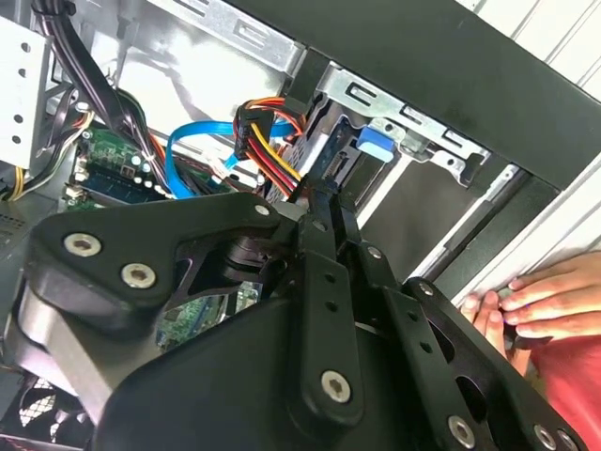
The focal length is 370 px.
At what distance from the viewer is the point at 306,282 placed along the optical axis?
88mm

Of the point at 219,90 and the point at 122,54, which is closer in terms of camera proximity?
the point at 122,54

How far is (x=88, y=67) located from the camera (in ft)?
0.584

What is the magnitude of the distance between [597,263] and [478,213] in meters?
0.332

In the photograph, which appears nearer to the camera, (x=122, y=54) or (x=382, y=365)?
(x=382, y=365)

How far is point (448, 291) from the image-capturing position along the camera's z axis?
20.1 cm

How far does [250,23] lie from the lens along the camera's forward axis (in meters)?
0.131

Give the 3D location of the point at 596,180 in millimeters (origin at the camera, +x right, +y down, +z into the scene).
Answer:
(300, -42, 370)

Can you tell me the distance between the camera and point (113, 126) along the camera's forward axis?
0.695ft

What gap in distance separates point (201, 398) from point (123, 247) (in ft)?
0.114

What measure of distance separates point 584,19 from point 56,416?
565mm

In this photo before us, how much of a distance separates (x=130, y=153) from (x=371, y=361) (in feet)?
0.987

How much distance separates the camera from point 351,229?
141 millimetres

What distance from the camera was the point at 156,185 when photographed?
328 millimetres

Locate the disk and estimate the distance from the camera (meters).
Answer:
(372,140), 0.167 meters

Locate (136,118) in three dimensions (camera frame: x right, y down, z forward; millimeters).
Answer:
(-107, -69, 244)

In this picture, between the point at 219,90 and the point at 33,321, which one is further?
the point at 219,90

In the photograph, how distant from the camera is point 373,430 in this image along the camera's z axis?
0.224ft
